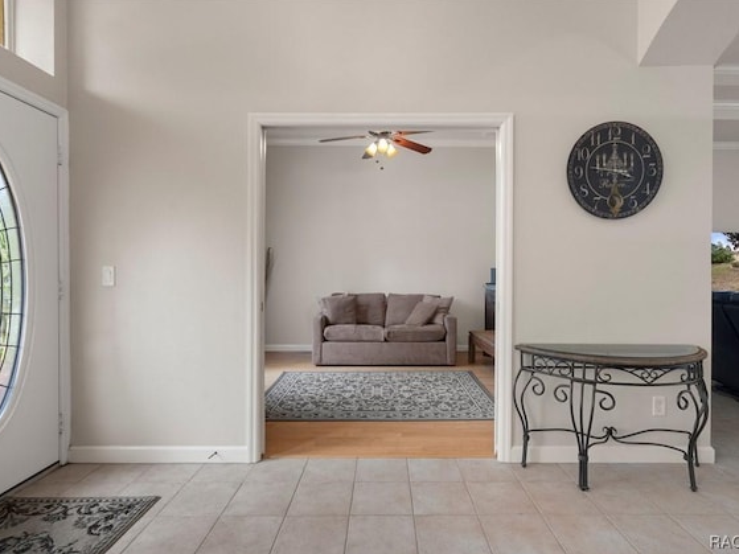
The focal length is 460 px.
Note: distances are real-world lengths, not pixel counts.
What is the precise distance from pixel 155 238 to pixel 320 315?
10.5 feet

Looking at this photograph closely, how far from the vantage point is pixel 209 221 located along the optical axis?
2.89 metres

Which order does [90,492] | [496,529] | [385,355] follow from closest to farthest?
[496,529], [90,492], [385,355]

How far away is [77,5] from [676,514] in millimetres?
4435

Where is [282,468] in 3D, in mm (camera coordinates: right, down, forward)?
(-527, 1164, 2793)

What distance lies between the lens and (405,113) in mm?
2848

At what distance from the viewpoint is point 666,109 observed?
2.80 m

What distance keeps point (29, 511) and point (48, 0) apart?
285 centimetres

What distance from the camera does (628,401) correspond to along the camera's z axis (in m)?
2.81

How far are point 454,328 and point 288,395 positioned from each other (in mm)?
2268

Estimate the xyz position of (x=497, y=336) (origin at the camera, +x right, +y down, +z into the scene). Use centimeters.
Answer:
(83, 38, 291)

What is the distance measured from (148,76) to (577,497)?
3.51m

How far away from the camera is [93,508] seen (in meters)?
2.36

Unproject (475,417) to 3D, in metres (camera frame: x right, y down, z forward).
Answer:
(0.88, 1.16, 3.74)

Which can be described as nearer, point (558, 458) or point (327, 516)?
point (327, 516)

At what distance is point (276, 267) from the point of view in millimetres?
6773

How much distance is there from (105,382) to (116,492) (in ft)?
2.27

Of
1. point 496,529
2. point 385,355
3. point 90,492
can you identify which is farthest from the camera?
point 385,355

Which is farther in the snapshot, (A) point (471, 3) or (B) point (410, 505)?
(A) point (471, 3)

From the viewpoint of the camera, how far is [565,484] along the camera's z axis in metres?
2.54

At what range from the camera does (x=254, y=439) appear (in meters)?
2.88

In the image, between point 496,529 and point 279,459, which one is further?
point 279,459

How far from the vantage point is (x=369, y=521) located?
7.22 ft
